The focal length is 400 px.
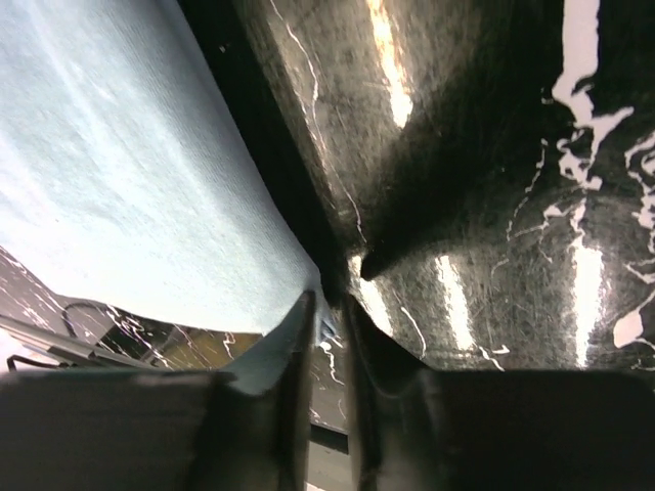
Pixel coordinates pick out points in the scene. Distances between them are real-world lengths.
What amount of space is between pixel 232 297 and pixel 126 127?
80mm

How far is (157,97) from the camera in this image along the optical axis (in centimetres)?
10.9

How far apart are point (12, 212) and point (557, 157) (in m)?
0.253

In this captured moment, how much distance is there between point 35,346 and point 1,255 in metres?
0.362

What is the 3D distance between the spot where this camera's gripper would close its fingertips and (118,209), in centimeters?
9.1

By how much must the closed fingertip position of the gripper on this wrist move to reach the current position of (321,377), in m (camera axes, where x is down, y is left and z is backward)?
(0.054, 0.004, -0.080)

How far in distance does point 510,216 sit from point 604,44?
0.043 metres

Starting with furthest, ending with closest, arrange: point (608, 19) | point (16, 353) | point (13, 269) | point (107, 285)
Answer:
point (16, 353) → point (13, 269) → point (107, 285) → point (608, 19)

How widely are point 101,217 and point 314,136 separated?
0.109 meters

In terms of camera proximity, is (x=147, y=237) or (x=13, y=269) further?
(x=13, y=269)

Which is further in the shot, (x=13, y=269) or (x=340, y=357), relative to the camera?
(x=13, y=269)

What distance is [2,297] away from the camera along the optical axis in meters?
0.504

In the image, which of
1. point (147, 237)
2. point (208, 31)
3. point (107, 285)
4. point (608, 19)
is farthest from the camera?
point (107, 285)

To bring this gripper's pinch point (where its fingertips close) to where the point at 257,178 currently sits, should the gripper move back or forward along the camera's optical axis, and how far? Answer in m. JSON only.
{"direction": "back", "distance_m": 0.020}

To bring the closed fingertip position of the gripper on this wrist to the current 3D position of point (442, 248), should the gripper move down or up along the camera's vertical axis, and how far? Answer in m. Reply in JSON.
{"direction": "up", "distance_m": 0.020}

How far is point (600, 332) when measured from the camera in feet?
0.385

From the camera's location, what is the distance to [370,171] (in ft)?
0.377

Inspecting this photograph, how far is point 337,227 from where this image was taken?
0.451 ft

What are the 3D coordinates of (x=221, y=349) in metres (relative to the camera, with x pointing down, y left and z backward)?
(0.068, 0.075, -0.271)

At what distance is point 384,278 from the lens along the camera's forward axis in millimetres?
145

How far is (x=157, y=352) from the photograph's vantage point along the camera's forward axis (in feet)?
1.155

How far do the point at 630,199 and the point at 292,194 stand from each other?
0.307 ft

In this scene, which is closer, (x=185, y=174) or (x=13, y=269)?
(x=185, y=174)

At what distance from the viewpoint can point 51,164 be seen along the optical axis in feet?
0.515

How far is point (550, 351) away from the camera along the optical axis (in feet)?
0.432

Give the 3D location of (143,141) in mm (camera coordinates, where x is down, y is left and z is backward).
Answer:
(-34, 58, -124)

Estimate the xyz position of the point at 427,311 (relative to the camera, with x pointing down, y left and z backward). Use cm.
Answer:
(2.2, -3.5, -14.6)
